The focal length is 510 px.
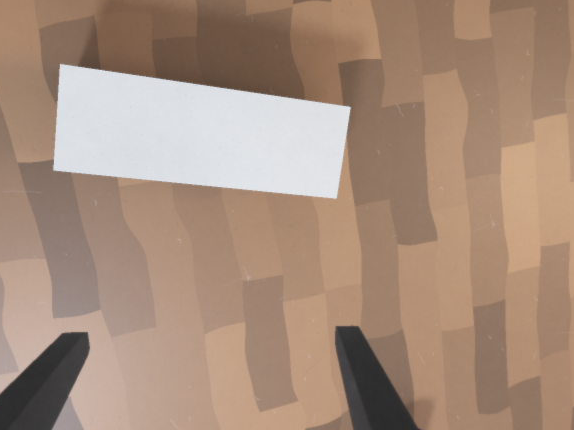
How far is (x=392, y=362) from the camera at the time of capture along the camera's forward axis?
1.055ft

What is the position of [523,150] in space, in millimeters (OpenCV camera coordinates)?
(145, -40, 314)

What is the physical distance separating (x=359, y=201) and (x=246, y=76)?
0.312 feet

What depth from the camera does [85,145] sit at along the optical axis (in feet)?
0.689

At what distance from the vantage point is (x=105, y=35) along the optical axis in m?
0.243

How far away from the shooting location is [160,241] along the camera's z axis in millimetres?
270

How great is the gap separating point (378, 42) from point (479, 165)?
9.7 cm

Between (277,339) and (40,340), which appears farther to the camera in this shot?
(277,339)

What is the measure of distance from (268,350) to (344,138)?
135mm

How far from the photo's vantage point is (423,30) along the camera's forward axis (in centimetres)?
28.3

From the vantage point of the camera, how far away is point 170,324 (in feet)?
0.920

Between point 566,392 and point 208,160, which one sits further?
point 566,392

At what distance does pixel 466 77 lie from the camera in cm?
29.5

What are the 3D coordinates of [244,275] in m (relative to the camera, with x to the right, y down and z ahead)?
(-0.024, 0.034, 0.285)

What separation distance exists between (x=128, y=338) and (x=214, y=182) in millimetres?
110

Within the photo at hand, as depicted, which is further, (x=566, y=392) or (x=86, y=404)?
(x=566, y=392)

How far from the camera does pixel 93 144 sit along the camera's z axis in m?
0.211

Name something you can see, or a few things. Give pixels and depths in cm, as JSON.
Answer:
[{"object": "block", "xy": [196, 134], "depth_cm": 22.1}]
